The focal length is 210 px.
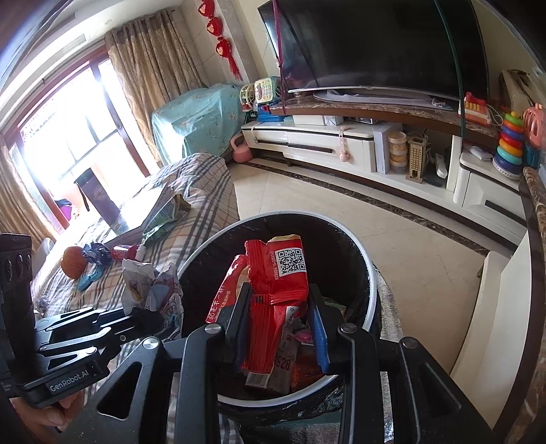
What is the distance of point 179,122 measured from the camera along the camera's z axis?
5.073ft

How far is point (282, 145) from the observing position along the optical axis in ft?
4.424

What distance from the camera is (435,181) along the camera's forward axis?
2.431ft

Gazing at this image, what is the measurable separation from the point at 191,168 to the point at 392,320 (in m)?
0.640

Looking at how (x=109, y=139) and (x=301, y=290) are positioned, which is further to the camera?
(x=109, y=139)

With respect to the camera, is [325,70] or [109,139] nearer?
[325,70]

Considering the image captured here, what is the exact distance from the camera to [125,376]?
0.149 feet

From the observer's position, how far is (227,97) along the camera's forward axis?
1.472m

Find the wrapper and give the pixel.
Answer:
(150, 287)

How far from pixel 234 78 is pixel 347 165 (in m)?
1.454

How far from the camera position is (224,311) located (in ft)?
0.309

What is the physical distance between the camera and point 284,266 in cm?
11.3

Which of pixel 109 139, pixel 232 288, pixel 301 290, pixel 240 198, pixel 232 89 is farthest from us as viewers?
pixel 109 139

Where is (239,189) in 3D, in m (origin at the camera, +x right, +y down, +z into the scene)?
(-0.271, -0.320, 1.448)

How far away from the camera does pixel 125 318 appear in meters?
0.119

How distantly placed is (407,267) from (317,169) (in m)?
0.858

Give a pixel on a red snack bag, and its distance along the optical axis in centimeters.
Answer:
(276, 273), 11.2 centimeters

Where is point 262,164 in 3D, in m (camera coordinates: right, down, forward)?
(-0.117, -0.564, 1.626)

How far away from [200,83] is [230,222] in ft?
8.625

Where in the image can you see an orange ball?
(73, 263)
